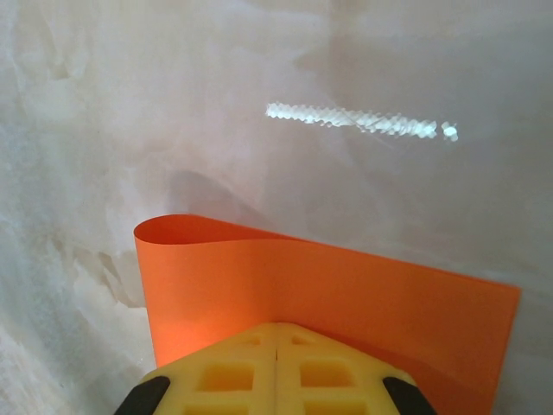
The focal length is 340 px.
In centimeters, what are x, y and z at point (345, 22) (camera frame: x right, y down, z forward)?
(1.3, -3.5, 6.3)

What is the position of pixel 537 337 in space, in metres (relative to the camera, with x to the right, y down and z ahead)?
(0.046, 0.023, 0.060)

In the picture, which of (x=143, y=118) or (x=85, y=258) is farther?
(x=85, y=258)

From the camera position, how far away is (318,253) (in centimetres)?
7.8

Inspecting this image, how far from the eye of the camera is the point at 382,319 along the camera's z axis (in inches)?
2.93

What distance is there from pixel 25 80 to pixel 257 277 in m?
0.119

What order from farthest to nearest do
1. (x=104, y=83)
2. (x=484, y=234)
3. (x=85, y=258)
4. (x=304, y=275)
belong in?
1. (x=85, y=258)
2. (x=104, y=83)
3. (x=304, y=275)
4. (x=484, y=234)

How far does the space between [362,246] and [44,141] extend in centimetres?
12.9

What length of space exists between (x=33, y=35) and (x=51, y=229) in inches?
3.07

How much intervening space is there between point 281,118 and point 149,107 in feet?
0.142

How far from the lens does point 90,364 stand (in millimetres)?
167

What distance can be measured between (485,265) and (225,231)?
6.0cm

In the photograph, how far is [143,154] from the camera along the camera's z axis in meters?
0.102

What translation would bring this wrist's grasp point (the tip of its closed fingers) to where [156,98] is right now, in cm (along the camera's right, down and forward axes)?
(-3.4, -6.7, 0.0)

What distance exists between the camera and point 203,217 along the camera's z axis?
0.095 m

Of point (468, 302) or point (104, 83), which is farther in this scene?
point (104, 83)

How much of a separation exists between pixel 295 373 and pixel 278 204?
37 mm

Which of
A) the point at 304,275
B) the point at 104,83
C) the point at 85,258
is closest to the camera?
the point at 304,275

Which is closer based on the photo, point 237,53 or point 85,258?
point 237,53

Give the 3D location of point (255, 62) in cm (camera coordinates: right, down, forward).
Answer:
(-0.5, -3.3, 7.5)

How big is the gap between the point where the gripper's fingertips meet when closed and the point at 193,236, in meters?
0.037

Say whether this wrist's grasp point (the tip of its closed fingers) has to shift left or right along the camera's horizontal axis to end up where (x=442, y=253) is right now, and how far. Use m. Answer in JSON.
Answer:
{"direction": "right", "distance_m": 0.031}

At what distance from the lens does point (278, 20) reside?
0.069 meters

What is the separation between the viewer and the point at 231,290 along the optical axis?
92mm

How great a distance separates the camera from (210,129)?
0.086 meters

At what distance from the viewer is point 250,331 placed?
0.084 meters

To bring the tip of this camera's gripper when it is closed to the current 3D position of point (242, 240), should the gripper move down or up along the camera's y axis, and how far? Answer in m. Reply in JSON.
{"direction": "up", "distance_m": 0.028}
